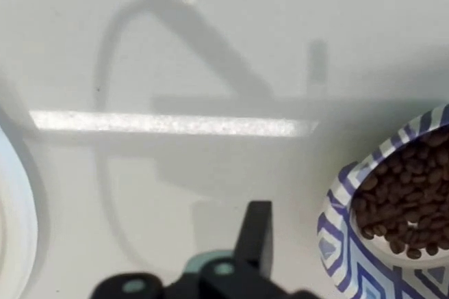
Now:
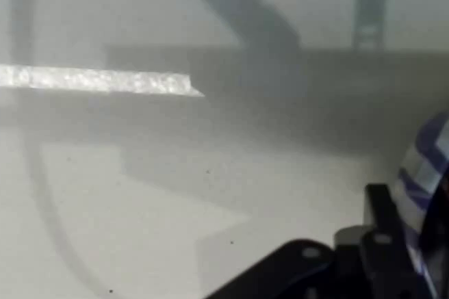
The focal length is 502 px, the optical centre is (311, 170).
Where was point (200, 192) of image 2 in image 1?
[208, 190]
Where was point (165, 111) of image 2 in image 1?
[187, 137]
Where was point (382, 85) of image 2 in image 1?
[325, 118]
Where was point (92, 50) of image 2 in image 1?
[143, 101]
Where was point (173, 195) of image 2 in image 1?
[190, 192]
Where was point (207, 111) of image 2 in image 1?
[213, 137]
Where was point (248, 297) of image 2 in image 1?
on the gripper
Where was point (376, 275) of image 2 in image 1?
on the gripper
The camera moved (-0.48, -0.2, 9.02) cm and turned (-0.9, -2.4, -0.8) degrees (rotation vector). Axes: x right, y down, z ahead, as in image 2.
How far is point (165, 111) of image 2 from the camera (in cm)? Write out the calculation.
Match in image 1: (187, 137)
Lens distortion: small
Without the rotation = (187, 137) rotated by (0.9, 2.4, 0.8) degrees = (209, 128)
Shift in x = 209 − 165 = 44 px
Pixels from centre = 209 − 311 = -102 px
Depth = (focal length × move right − pixels from centre × move ahead) ÷ shift = (502 × (-0.48) − (-102) × 9.02) ÷ 44 = (-240.96 − (-920.04)) ÷ 44 = 679.08 ÷ 44 = 15.4 cm
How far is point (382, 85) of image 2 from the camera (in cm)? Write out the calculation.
Match in image 1: (325, 118)
Lens distortion: small
Without the rotation = (325, 118) rotated by (0.9, 2.4, 0.8) degrees = (347, 110)
Shift in x = 347 − 382 = -35 px
Pixels from centre = 347 − 311 = 36 px
Depth = (focal length × move right − pixels from centre × move ahead) ÷ shift = (502 × (-0.48) − 36 × 9.02) ÷ (-35) = (-240.96 − 324.72) ÷ (-35) = -565.68 ÷ (-35) = 16.2 cm
